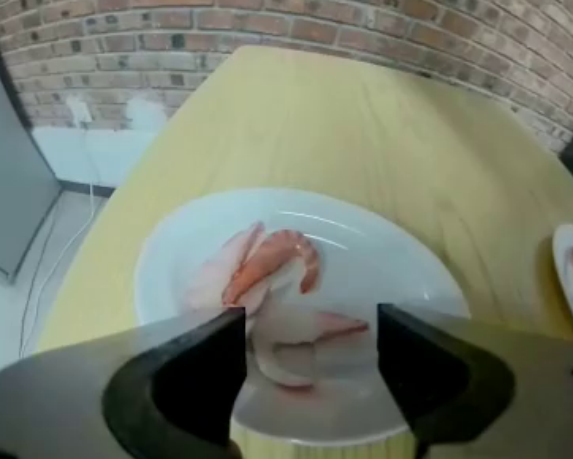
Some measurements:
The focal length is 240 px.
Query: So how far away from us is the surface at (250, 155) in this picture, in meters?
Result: 0.193 m or so.
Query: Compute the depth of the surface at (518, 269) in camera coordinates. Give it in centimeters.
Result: Depth: 14.5 cm.
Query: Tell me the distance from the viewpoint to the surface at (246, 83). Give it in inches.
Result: I'd estimate 10.6 in.
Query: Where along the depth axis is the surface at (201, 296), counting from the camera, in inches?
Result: Depth: 5.5 in.
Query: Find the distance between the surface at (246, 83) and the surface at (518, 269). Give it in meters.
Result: Looks like 0.356 m.
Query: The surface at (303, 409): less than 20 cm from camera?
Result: yes
